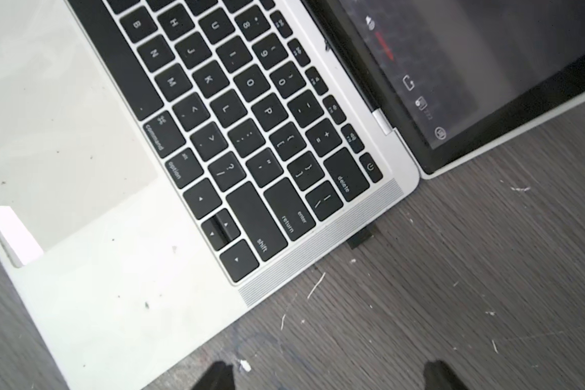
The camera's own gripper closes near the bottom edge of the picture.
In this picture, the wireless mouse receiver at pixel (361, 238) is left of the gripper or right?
right
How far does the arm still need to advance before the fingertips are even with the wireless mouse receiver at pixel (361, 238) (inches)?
3.9 in
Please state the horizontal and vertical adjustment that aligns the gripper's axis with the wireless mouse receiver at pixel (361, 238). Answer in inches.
0.5 in right, 1.1 in down
